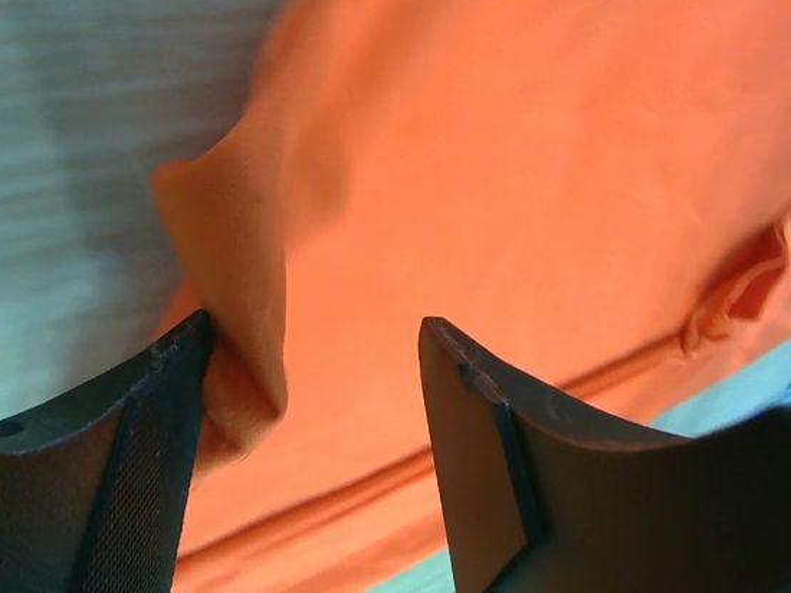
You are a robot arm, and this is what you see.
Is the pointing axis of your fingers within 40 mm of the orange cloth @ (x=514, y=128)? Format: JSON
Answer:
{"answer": false}
